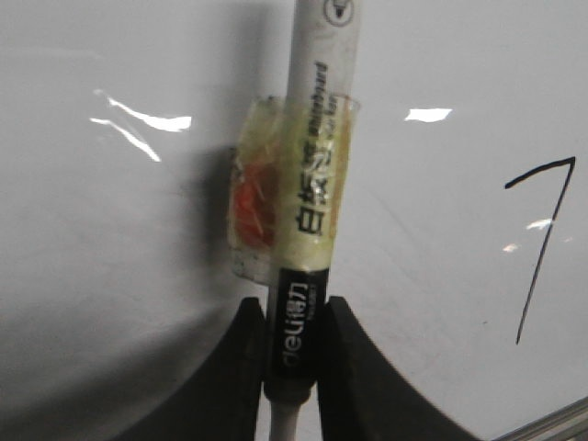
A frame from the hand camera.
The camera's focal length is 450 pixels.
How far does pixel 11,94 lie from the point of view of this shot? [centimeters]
10.7cm
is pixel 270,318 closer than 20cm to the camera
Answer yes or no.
yes
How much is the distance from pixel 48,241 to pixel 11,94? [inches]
1.5in
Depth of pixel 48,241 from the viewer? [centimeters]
11.8cm
